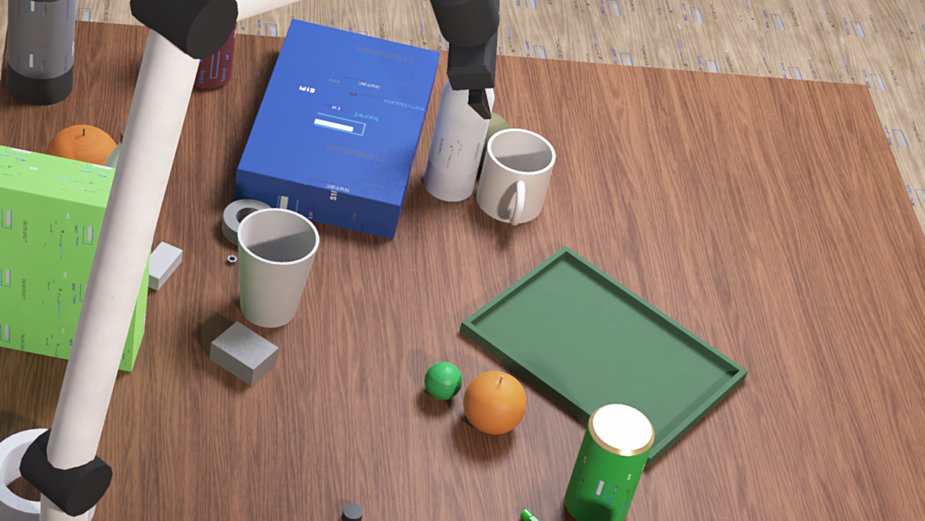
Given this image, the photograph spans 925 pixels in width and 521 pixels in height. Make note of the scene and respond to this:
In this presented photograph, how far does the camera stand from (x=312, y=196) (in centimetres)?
217.6

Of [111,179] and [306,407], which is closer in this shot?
[111,179]

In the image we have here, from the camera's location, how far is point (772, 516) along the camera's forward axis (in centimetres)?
199.7

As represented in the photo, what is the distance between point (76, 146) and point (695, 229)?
73.3cm

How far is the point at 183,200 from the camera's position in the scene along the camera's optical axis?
7.184ft

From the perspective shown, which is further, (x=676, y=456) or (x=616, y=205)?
(x=616, y=205)

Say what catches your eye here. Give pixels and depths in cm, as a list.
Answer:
- block (243, 353): 200.1 cm
- cup (274, 264): 198.7 cm

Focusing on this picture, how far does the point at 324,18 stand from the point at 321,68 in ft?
4.005

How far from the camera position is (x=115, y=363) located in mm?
1578

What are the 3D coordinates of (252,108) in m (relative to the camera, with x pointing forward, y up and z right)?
(2.327, 0.182, -0.253)

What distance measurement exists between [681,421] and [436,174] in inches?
16.52

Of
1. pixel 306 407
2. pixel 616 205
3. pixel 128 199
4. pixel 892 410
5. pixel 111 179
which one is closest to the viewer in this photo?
pixel 128 199

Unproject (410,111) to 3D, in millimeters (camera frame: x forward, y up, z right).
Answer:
(2291, 177, -62)

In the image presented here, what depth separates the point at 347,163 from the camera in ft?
7.227

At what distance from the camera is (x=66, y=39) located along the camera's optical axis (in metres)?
2.219

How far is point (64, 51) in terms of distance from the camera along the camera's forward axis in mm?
2228

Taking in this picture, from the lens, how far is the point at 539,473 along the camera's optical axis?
198.4 centimetres

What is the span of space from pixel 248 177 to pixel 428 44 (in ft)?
4.562
